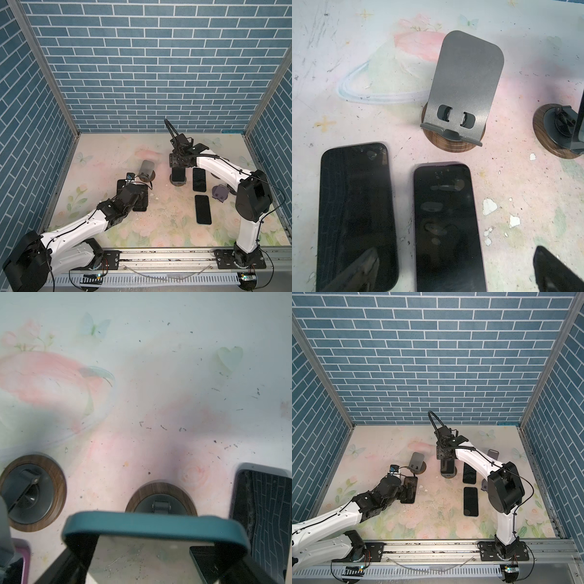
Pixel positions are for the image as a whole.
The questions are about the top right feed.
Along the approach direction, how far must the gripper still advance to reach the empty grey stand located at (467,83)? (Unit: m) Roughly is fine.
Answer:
0.13
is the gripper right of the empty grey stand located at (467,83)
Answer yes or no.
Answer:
No.
